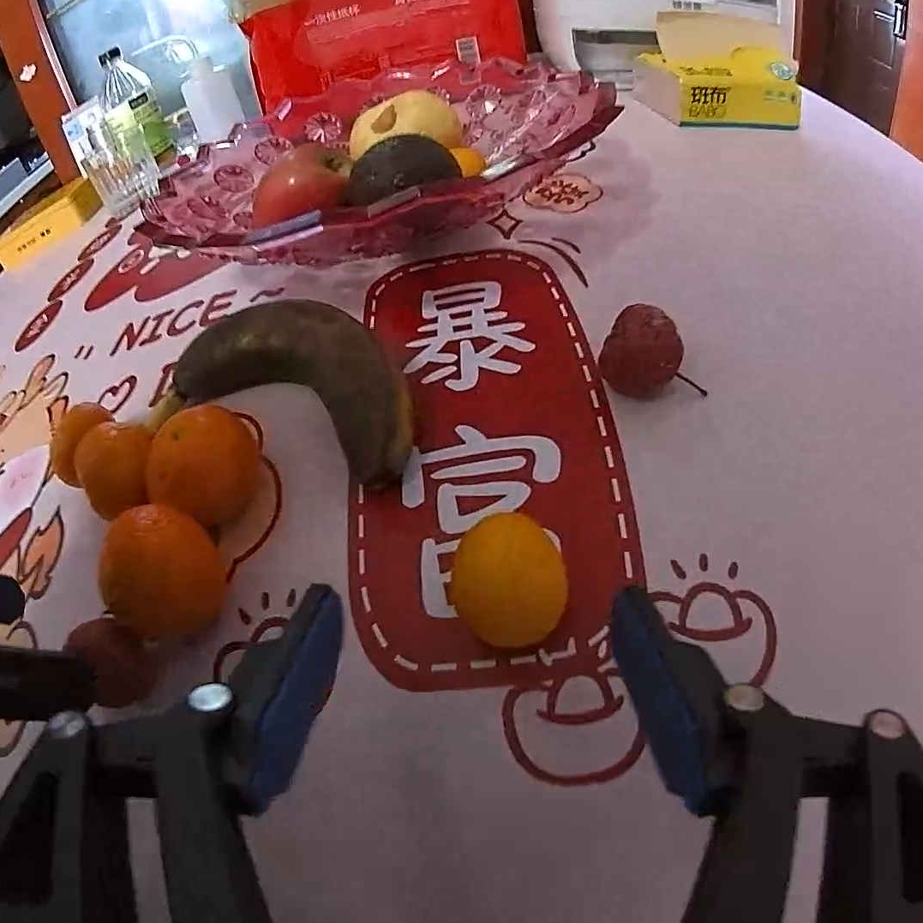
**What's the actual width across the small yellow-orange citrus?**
About 34 mm

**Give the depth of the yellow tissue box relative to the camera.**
About 318 mm

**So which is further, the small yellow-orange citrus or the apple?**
The apple

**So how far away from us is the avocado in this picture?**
About 206 mm

